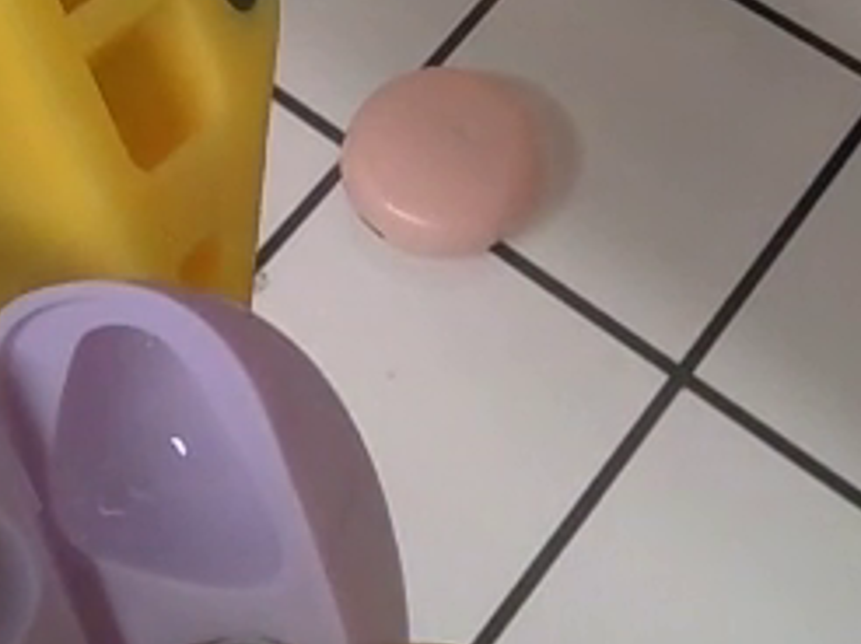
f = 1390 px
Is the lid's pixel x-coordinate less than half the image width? Yes
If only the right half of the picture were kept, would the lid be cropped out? Yes
